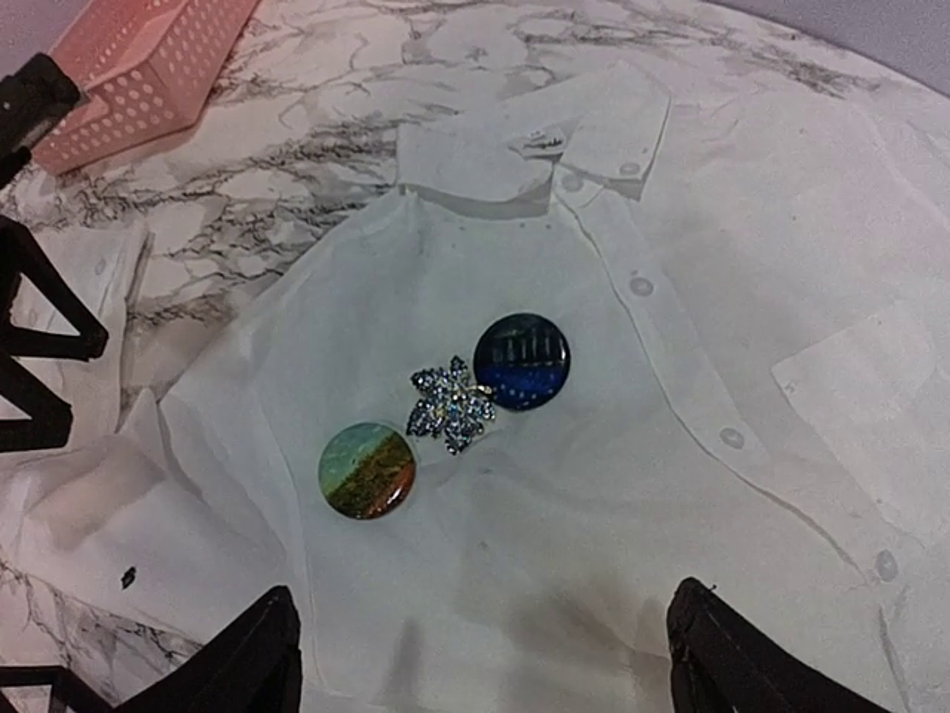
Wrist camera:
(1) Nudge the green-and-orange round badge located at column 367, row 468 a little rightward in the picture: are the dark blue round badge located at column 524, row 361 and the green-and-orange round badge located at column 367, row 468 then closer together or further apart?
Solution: closer together
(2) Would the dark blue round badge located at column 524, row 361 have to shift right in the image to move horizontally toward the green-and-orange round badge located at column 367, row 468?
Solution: no
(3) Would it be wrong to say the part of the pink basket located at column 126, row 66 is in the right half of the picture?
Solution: yes
